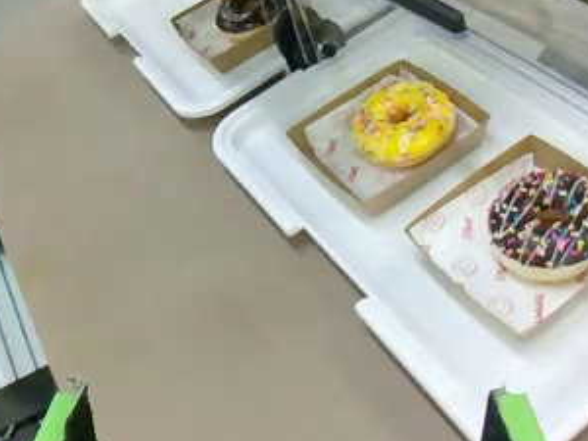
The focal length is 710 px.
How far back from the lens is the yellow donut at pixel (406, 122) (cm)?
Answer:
Looks like 62.0 centimetres.
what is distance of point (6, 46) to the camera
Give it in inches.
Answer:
That's 41.9 inches.
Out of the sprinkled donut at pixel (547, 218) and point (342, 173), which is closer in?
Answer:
the sprinkled donut at pixel (547, 218)
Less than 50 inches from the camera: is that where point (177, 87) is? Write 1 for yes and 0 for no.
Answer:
1
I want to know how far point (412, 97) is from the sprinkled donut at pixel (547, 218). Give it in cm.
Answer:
Approximately 19.0 centimetres.
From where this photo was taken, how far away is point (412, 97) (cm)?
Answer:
It's 63.6 centimetres away.
